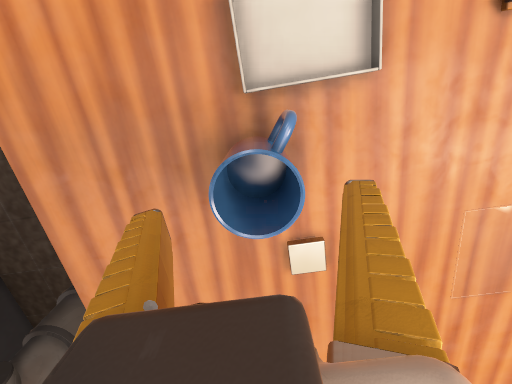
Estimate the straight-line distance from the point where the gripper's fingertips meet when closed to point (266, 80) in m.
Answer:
0.164

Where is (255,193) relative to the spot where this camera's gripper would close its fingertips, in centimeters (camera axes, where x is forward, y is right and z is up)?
(13.7, 0.1, 1.2)

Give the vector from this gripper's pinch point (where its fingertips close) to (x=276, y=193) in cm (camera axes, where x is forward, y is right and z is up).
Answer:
(12.8, 2.6, 1.3)

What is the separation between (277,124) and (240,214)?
0.102 m

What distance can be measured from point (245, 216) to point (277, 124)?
0.102m

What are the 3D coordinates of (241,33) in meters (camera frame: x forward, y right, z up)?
(0.247, -0.015, 0.161)

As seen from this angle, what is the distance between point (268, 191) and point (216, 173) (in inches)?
4.48

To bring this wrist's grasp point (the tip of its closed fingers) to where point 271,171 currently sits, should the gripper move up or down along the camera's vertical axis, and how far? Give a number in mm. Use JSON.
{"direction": "up", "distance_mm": 39}

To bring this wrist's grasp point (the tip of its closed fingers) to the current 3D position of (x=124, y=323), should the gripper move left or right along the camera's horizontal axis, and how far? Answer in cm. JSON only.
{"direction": "left", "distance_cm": 1.6}

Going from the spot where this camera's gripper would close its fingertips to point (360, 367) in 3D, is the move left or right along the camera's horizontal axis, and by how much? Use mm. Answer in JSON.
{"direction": "right", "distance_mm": 20}

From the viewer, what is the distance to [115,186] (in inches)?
12.18

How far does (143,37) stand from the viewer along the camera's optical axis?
25.2 cm

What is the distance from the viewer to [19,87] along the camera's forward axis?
269 mm

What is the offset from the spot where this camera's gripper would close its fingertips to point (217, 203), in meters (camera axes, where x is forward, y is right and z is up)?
(0.056, -0.034, 0.004)

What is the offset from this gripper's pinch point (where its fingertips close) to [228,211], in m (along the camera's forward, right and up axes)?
(0.074, -0.026, -0.005)

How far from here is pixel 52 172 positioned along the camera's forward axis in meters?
0.303

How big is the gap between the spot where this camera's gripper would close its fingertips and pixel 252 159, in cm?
13.3

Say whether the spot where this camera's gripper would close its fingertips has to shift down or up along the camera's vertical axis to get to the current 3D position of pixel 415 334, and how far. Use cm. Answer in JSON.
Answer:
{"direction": "down", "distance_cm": 1.9}

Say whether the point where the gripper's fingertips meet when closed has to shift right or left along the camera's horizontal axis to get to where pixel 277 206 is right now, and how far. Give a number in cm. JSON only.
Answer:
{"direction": "right", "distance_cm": 2.5}

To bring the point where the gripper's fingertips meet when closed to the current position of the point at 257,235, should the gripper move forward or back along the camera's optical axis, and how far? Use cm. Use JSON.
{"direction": "forward", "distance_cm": 5.7}
